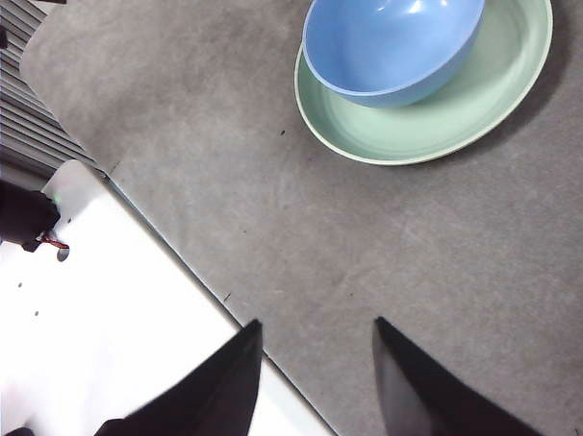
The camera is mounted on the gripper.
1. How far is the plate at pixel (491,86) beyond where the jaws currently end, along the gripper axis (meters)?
~0.232 m.
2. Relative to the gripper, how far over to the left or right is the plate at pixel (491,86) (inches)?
Right: 5.1 in.
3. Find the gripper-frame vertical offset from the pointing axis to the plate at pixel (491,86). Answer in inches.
Up: 2.1 in.
